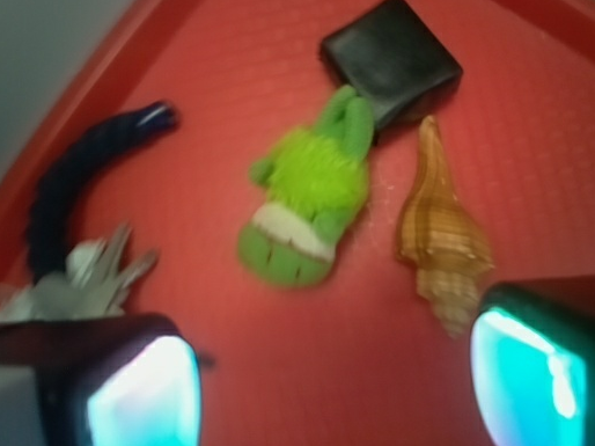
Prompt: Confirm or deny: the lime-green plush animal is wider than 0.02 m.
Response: Yes

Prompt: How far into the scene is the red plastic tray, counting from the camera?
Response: Around 0.163 m

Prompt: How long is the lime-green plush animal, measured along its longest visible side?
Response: Around 0.076 m

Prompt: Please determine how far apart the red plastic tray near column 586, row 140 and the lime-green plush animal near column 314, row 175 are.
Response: Around 0.123 m

